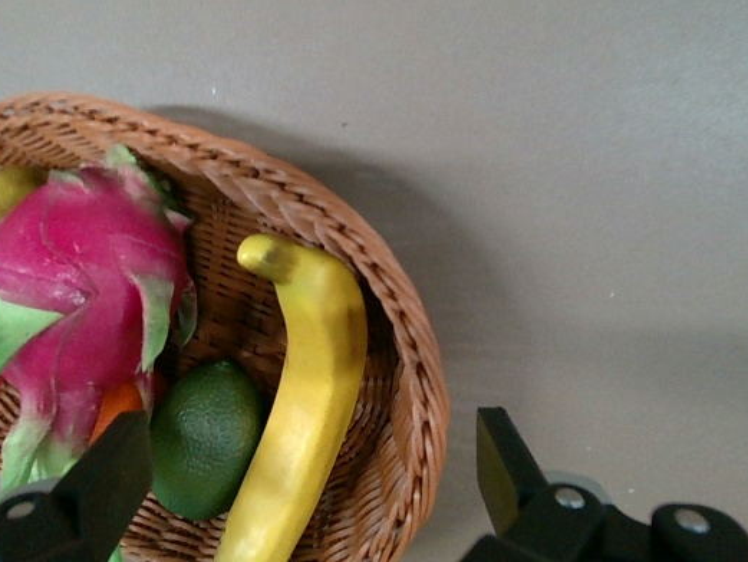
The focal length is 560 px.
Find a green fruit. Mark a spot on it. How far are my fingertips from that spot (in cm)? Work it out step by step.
Where the fingertips would meet: at (314, 421), depth ≈ 16.4 cm
Green fruit: at (208, 436), depth ≈ 28.4 cm
Ahead = object depth - fingertip depth = 28.4 - 16.4 = 12.0 cm
Right of the fingertips ≈ -6.2 cm
Down from the fingertips ≈ 5.2 cm
Total distance = sqrt(ahead^2 + right^2 + down^2) = sqrt(12.0^2 + (-6.2)^2 + 5.2^2) = 14.5 cm
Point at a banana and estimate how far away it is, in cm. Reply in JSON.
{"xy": [296, 403], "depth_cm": 27.5}
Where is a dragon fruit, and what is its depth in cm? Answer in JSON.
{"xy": [69, 291], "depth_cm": 25.6}
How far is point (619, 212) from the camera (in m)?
0.273
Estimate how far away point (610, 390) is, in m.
0.285
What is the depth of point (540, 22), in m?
0.272
